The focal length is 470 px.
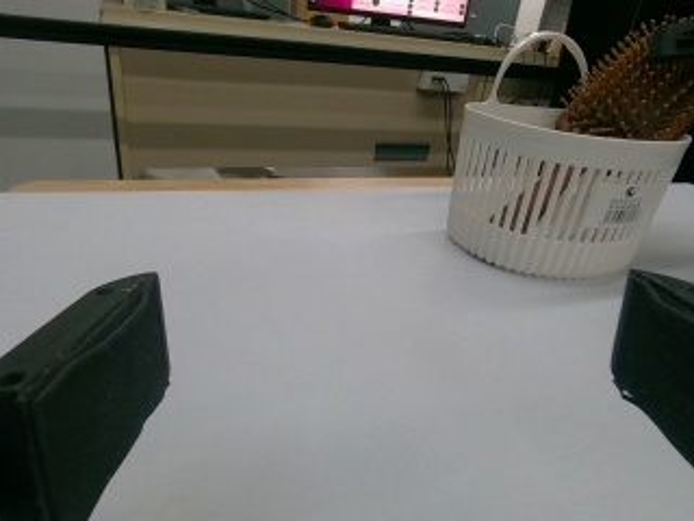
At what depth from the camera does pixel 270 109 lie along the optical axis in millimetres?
1412

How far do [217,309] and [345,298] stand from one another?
0.075 metres

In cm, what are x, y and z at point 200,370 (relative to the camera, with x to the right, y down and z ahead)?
(-6.7, 5.0, 21.5)

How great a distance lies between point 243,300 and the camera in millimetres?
270

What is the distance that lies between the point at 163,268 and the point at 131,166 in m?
1.193

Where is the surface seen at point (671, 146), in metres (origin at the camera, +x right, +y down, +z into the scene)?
(0.205, -0.072, 0.299)

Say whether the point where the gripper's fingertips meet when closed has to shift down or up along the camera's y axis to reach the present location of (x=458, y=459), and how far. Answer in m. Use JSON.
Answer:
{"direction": "down", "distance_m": 0.071}

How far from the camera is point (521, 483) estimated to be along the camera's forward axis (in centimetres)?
17.9

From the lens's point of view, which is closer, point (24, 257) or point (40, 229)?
point (24, 257)

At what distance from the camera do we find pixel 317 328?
25.4 cm

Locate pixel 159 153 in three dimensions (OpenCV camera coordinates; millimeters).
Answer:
(-546, -312, 1356)

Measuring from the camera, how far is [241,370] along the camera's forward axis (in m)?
0.218

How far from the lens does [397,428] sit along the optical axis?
0.646 ft

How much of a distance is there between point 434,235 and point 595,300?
5.02 inches

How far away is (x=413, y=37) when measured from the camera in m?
1.495

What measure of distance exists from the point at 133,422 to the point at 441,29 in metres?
1.967

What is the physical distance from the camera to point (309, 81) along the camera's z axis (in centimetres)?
141.1

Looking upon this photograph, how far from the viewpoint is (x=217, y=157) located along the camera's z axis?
1.427 metres

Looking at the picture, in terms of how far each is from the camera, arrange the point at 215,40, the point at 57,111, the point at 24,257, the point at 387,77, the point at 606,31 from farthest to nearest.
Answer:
the point at 387,77, the point at 606,31, the point at 57,111, the point at 215,40, the point at 24,257

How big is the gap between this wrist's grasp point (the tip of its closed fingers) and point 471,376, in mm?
139

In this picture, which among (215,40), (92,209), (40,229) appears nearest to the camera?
(40,229)

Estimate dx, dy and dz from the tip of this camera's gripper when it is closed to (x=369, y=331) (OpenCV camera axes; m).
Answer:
(0.005, 0.031, 0.144)

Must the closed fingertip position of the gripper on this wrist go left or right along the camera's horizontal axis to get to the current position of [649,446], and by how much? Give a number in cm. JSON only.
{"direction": "right", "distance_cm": 12.2}

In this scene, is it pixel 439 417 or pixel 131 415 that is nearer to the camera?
pixel 131 415

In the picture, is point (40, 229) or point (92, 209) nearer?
point (40, 229)

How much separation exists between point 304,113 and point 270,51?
16.25 inches

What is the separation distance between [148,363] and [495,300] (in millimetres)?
255
